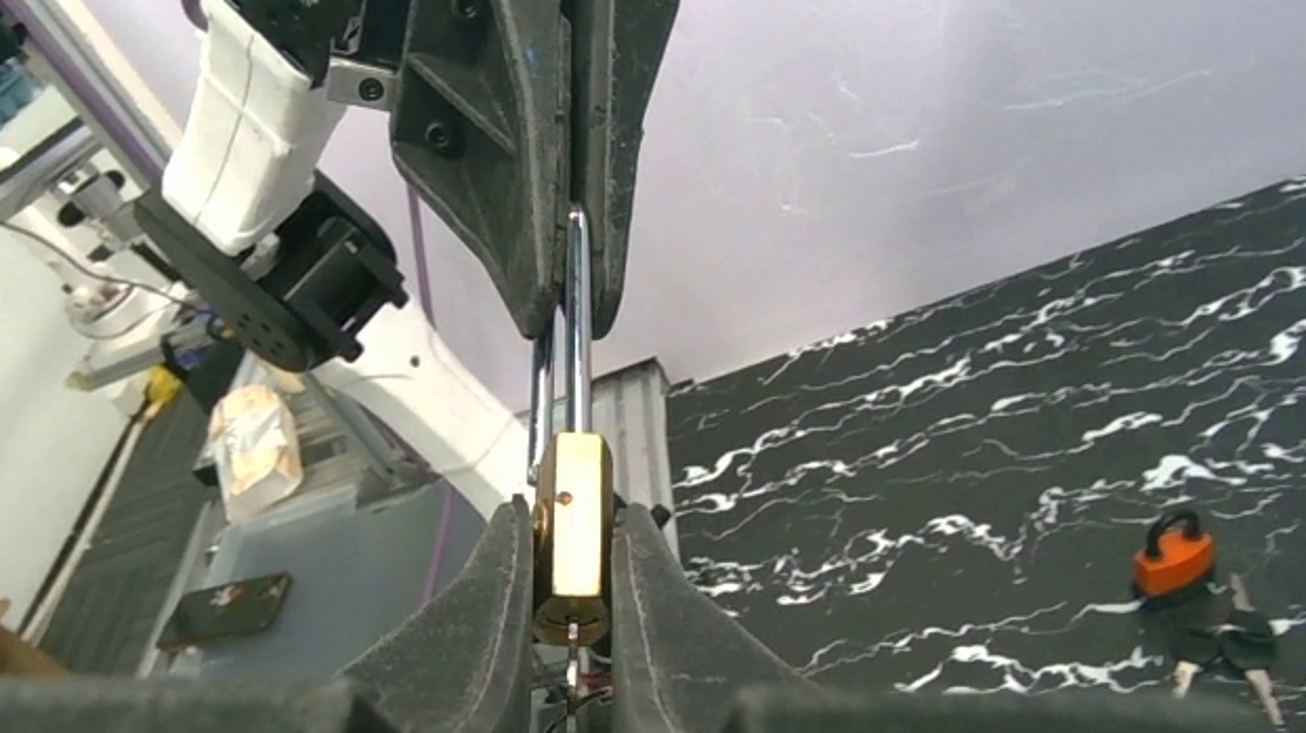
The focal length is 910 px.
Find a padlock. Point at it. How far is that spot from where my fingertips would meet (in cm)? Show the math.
Where the fingertips would meet: at (578, 521), depth ≈ 14.9 cm
Padlock: at (1172, 563), depth ≈ 53.4 cm
Forward = object depth - fingertip depth = 53.4 - 14.9 = 38.5 cm
Right of the fingertips ≈ 34.7 cm
Down from the fingertips ≈ 7.5 cm
Distance = √(forward² + right² + down²) = √(38.5² + 34.7² + 7.5²) = 52.4 cm
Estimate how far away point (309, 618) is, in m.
0.88
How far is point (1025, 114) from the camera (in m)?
0.76
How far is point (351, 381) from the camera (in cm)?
53.9
